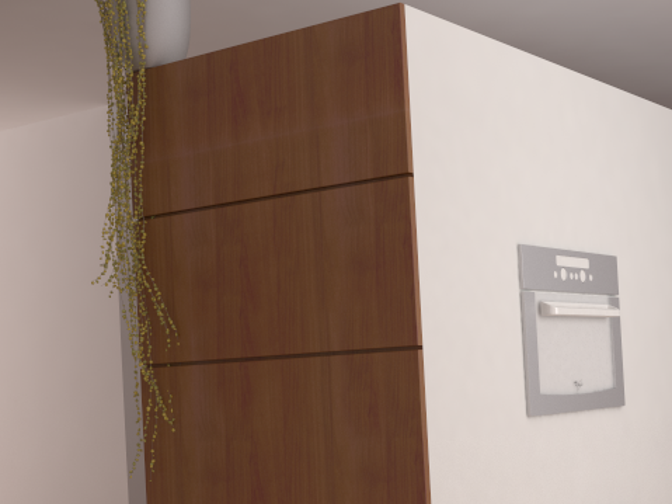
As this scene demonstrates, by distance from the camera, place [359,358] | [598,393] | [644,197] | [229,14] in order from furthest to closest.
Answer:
[229,14]
[644,197]
[598,393]
[359,358]

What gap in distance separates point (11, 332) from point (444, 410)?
12.8 ft

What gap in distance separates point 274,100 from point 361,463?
93 centimetres

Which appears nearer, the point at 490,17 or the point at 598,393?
the point at 598,393

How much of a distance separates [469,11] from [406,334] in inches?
87.4

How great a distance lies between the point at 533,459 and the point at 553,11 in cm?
217

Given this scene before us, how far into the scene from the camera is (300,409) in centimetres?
304

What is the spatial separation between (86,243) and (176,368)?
2870 mm

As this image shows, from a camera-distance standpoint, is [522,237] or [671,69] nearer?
[522,237]

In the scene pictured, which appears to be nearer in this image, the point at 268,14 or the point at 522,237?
the point at 522,237

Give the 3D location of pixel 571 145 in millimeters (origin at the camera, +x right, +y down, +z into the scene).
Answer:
(680, -306, 3613)

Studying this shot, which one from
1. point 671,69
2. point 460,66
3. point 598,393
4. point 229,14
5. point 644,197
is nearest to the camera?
point 460,66

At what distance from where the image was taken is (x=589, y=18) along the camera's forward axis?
4.94m

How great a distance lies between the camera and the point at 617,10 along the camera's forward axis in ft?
15.9

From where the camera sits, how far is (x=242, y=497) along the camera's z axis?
314 centimetres

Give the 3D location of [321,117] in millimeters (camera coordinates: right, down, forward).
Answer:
(-34, -324, 3051)

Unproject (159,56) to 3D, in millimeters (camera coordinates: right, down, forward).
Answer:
(-474, -520, 3401)

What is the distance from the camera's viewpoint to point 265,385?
10.2ft

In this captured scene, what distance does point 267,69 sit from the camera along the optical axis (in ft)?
10.4

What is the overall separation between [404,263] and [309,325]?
0.31 m

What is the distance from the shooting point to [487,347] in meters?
3.11

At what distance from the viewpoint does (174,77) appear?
3350 millimetres

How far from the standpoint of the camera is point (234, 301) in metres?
3.19
